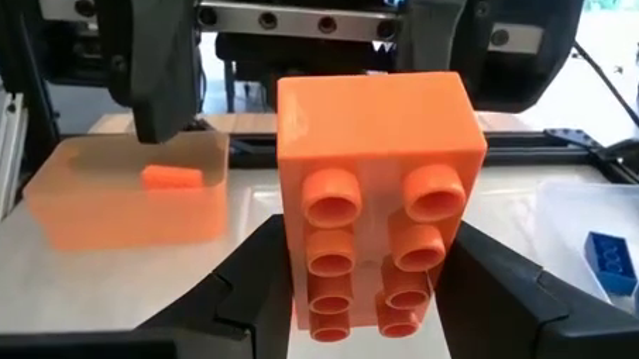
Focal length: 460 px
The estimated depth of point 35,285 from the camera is 0.417 meters.
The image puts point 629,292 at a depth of 0.388 meters.
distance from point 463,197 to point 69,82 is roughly 0.150 meters
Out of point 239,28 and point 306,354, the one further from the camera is point 306,354.
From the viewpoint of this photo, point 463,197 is 0.074 meters away.
